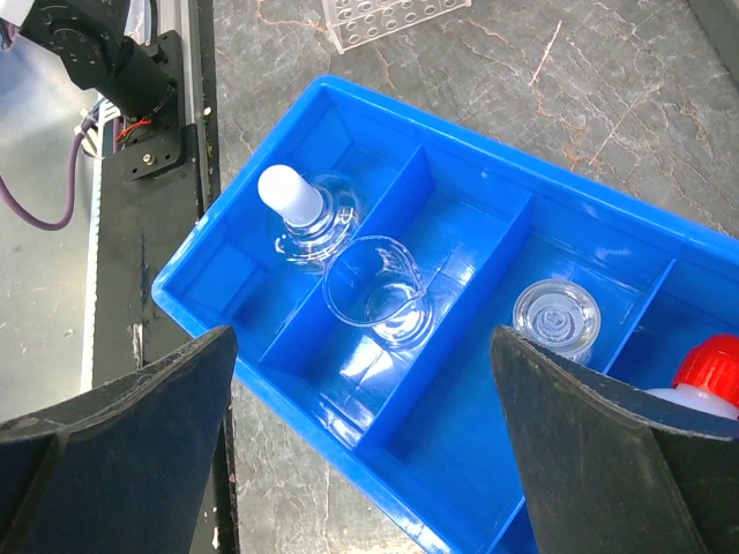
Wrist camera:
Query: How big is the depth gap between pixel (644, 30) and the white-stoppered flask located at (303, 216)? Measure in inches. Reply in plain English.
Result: 2.4 inches, approximately.
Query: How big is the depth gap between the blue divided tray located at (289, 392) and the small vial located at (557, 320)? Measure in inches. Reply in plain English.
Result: 2.0 inches, approximately.
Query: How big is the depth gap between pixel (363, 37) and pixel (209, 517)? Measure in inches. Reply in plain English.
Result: 4.7 inches, approximately.
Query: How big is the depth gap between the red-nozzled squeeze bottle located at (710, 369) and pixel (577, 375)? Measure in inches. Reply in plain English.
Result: 4.9 inches, approximately.
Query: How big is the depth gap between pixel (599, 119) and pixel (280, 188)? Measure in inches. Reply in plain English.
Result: 2.7 inches, approximately.
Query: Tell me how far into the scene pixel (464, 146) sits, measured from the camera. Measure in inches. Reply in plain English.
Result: About 10.5 inches from the camera.
